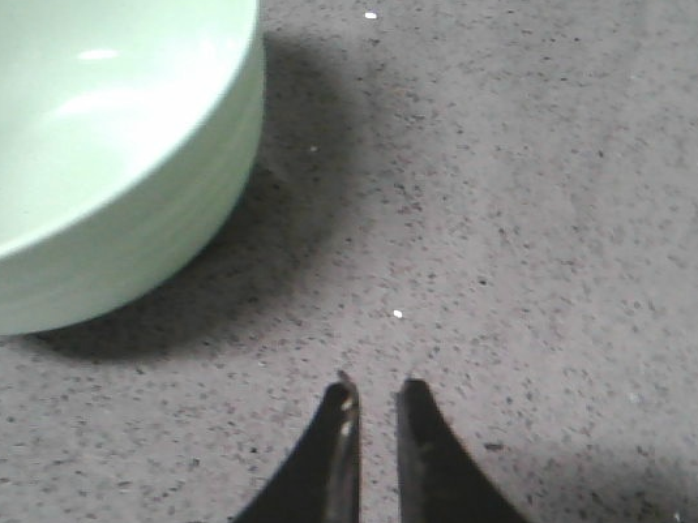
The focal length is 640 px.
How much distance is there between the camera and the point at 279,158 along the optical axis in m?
0.307

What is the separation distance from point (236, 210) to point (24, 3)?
134 mm

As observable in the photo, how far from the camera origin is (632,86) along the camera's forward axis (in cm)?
30.3

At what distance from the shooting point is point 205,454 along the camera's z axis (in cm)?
23.3

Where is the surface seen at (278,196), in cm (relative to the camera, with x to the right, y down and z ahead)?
(-3.2, -3.0, 29.5)

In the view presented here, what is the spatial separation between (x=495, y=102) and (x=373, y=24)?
9.1 cm

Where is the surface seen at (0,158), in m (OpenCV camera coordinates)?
(-0.163, -0.048, 0.306)

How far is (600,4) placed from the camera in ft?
1.110

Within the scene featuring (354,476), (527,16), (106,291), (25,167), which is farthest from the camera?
(527,16)

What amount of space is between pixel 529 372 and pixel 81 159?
8.95 inches

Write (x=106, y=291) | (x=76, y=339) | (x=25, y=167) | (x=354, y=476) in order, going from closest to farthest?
(x=354, y=476)
(x=106, y=291)
(x=76, y=339)
(x=25, y=167)

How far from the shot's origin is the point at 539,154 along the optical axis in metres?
0.288

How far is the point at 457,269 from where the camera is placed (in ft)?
0.855

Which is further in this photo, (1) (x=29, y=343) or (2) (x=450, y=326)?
(1) (x=29, y=343)

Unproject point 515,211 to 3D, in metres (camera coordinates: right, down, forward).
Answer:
(0.072, -0.021, 0.272)

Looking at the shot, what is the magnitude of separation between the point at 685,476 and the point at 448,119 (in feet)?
0.598

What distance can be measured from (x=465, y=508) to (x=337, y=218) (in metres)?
0.213

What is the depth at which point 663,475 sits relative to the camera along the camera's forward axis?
20.8 centimetres

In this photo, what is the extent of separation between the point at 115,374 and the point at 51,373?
0.027 m

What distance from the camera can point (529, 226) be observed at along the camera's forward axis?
26.7cm

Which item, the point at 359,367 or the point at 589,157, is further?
the point at 589,157

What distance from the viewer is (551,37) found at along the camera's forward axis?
330 millimetres

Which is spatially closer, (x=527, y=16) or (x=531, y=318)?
(x=531, y=318)
